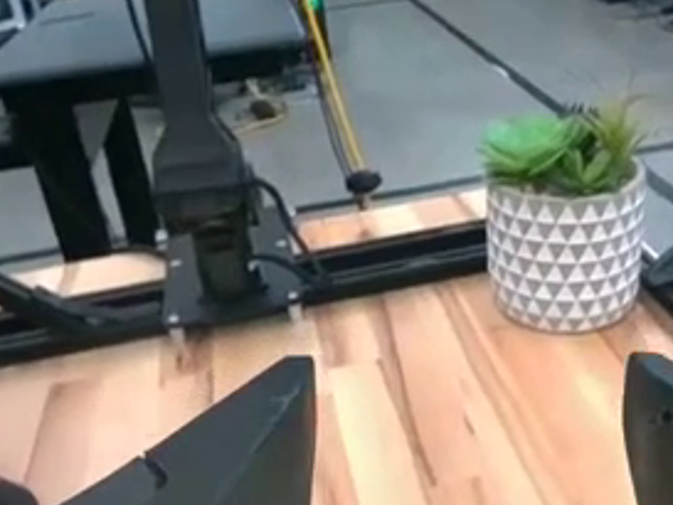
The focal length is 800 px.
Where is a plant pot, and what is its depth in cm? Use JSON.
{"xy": [563, 237], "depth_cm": 62.8}
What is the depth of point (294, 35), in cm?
114.4
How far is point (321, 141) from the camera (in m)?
3.571
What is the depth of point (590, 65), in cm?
430.3
